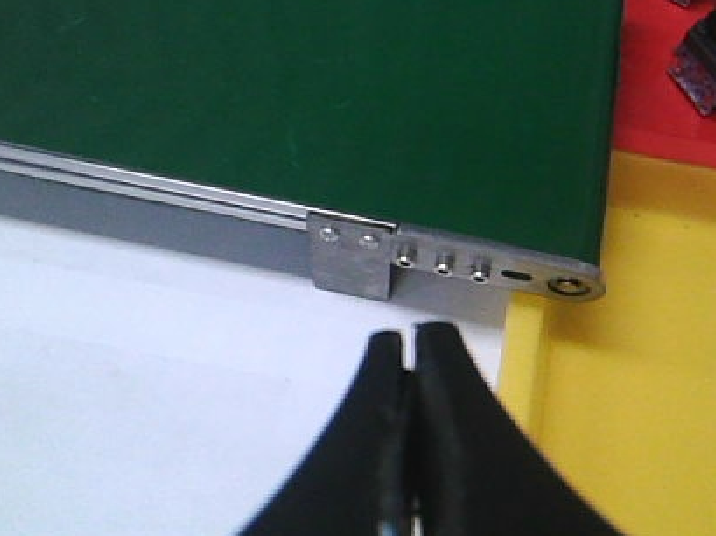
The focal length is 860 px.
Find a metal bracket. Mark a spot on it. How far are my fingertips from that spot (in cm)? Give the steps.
Where the fingertips would meet: pixel (427, 397), depth ≈ 11.7 cm
Metal bracket: pixel (350, 249), depth ≈ 33.6 cm
Ahead = object depth − fingertip depth = 33.6 − 11.7 = 21.9 cm
Right of the fingertips ≈ -2.4 cm
Down from the fingertips ≈ 0.3 cm
Total distance = √(ahead² + right² + down²) = √(21.9² + (-2.4)² + 0.3²) = 22.0 cm
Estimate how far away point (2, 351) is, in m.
0.358
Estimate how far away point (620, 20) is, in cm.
38.0
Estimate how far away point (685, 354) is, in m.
0.370
